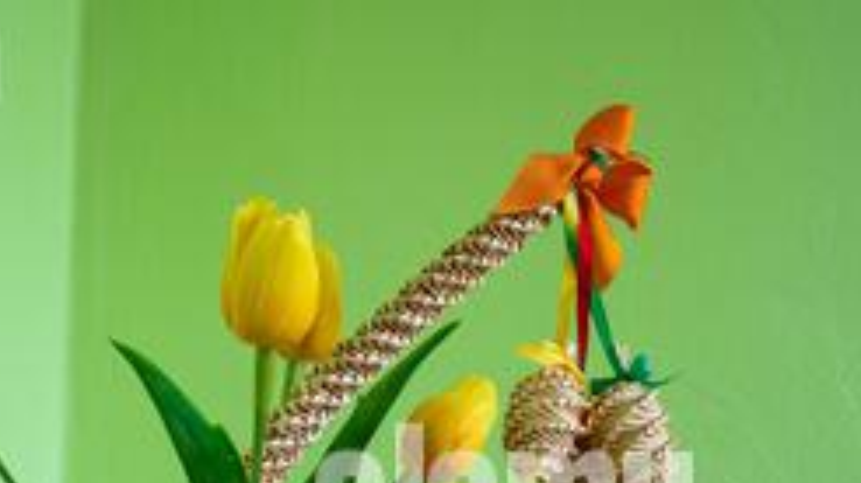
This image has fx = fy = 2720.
Q1. Depth to the orange ribbon bow near [589, 183], please. I need it in m.
A1. about 1.23 meters

Q2. Estimate how far from the lens pixel [831, 446] is. I need it in m.
A2. about 1.47 meters

Q3. Is pixel [176, 281] in excess of 3 meters from the lens?
A3. no

Q4. I need to know if pixel [810, 127] is closer than 3 meters to the camera.
A4. yes

Q5. Distance, pixel [92, 439] to the orange ribbon bow near [589, 183]? I need it in m.
A5. about 0.39 meters

Q6. distance from pixel [176, 281] to pixel [810, 127]? I need it in m.
A6. about 0.36 meters

Q7. From this vantage point, how far off is pixel [92, 439]? I need it in m.
A7. about 1.50 meters

